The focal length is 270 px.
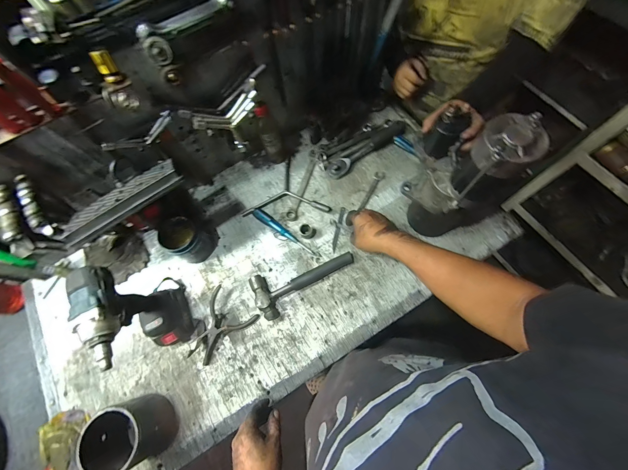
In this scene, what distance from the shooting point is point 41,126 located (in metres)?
0.419

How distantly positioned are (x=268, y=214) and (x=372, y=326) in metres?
0.377

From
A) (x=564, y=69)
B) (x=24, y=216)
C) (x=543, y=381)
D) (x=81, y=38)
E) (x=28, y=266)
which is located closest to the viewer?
(x=543, y=381)

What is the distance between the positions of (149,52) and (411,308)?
67.4 centimetres

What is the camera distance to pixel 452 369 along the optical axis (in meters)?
0.284

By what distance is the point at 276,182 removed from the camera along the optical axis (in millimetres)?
742

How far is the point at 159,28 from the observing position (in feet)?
1.346

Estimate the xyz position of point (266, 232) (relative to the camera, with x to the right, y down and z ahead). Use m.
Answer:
(-0.122, -0.006, 0.692)

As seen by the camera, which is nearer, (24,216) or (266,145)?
(24,216)

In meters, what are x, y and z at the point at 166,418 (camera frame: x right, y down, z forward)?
(-0.304, 0.380, 0.555)

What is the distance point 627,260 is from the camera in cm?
105.1

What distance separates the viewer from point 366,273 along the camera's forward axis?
0.645 m

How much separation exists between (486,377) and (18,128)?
2.252ft

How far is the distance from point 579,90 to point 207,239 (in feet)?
4.495

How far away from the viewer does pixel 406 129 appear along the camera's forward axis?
30.66 inches

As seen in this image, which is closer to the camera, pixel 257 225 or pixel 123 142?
pixel 123 142

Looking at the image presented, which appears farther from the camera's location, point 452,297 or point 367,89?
point 367,89

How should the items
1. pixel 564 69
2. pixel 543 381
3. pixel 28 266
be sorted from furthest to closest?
pixel 564 69 > pixel 28 266 > pixel 543 381

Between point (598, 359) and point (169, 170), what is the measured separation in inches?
22.59

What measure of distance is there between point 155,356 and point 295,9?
2.548ft

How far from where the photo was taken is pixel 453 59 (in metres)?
0.663

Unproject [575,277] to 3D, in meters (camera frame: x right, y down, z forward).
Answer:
(1.206, 0.196, 1.240)

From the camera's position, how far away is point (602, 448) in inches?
6.04
